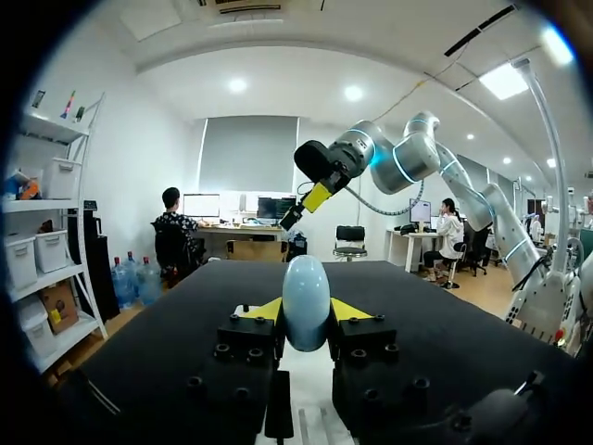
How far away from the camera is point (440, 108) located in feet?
5.874

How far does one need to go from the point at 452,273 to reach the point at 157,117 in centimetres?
453.0

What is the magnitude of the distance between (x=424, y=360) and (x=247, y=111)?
327.4cm

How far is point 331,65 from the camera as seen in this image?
148.9 cm

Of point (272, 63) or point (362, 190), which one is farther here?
point (362, 190)

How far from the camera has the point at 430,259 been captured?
2285 mm

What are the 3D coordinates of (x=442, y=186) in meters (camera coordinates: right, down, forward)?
(2.495, -0.724, 2.884)

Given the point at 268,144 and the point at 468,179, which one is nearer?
the point at 468,179

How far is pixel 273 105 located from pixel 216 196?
62.18 inches

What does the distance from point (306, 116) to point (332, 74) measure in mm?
1131

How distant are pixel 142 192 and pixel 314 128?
267.3 centimetres

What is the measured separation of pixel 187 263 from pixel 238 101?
224.2 cm

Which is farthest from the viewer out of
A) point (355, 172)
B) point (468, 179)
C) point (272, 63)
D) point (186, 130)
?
point (186, 130)

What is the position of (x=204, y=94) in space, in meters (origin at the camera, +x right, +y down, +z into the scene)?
(-1.346, -1.755, 1.888)

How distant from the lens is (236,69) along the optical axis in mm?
1525

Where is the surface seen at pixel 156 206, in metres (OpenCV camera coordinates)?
(-2.010, -0.271, 2.048)

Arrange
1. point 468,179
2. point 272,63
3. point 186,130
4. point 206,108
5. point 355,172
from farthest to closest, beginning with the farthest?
point 186,130, point 206,108, point 272,63, point 468,179, point 355,172

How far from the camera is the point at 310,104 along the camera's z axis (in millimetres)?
2381

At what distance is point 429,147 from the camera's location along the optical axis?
0.337 metres

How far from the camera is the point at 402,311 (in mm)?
319

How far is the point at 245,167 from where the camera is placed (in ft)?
9.080

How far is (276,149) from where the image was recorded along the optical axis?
2.802 meters

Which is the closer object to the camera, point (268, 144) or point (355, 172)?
point (355, 172)
